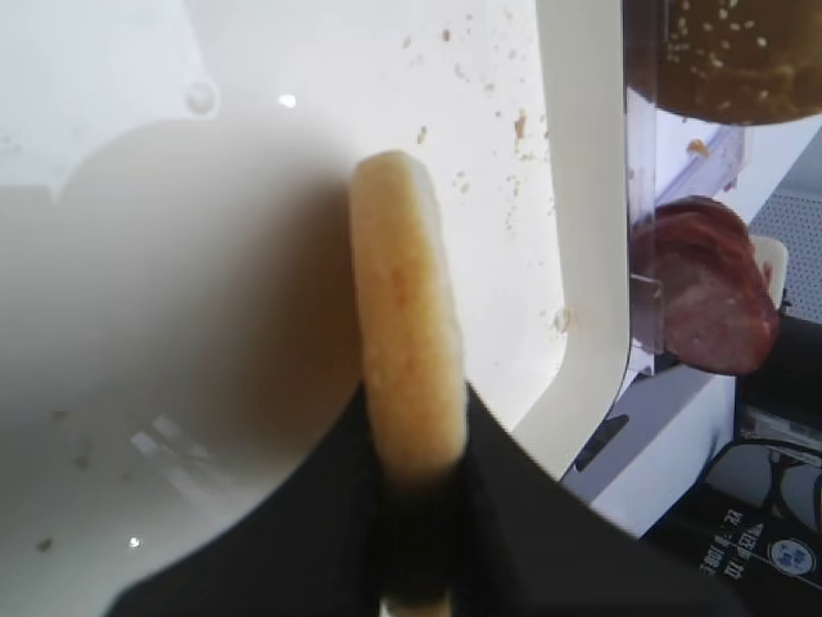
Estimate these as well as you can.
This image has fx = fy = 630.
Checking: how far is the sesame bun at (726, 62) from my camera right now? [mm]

Its depth is about 193 mm.

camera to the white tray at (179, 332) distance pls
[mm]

129 mm, roughly.

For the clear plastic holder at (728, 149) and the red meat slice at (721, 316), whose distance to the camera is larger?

It would be the clear plastic holder.

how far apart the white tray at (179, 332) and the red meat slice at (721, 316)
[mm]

It's about 201 mm.

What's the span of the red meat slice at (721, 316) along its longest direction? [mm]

around 72 mm

